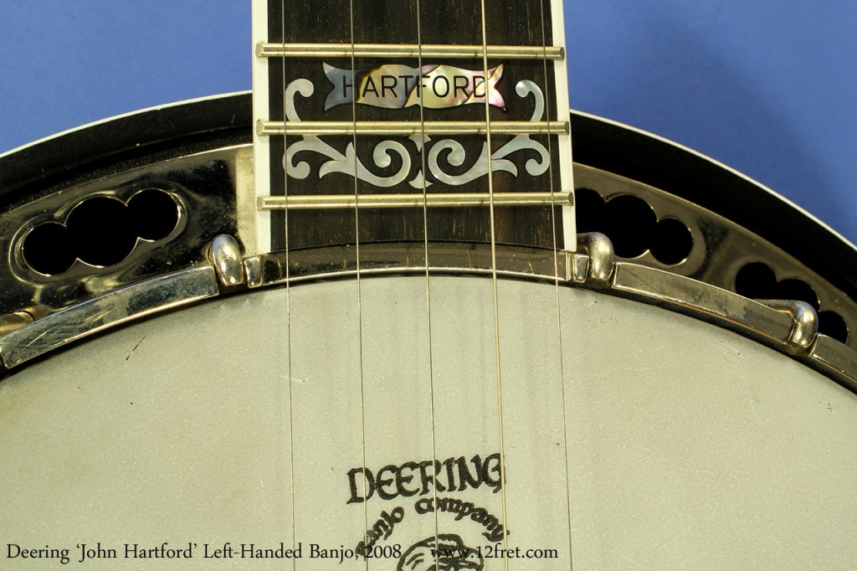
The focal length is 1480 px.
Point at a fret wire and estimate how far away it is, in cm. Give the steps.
Position in the image: (414, 200)
Endpoints: (257, 203), (571, 194)
Size in the image = sqrt((571 - 257)^2 + (203 - 194)^2) = 314 px
True size: about 5.1 cm
Depth = focal length * true size / size in the image = 1480 * 5.1 / 314 = 24.0 cm
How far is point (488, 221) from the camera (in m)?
0.24
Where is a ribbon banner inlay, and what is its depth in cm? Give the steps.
Position in the image: (413, 85)
Endpoints: (330, 82), (495, 85)
Size in the image = sqrt((495 - 330)^2 + (85 - 82)^2) = 165 px
True size: about 2.7 cm
Depth = focal length * true size / size in the image = 1480 * 2.7 / 165 = 24.2 cm
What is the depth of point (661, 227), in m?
0.28
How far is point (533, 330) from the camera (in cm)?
24.1
